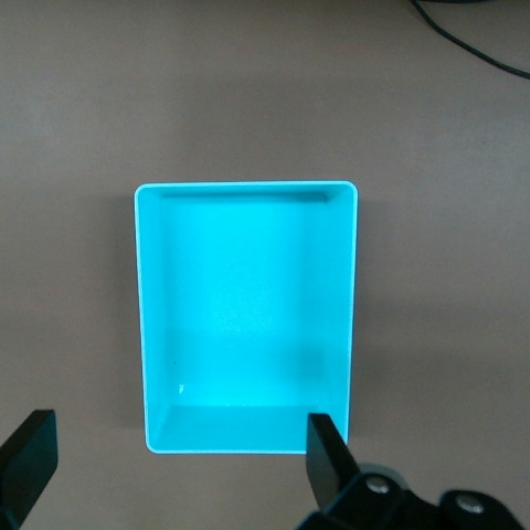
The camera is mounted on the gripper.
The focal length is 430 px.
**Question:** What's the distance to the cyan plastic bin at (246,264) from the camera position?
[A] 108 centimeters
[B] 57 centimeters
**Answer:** B

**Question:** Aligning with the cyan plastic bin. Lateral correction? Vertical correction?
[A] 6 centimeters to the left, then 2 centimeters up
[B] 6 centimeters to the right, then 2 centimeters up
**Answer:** B

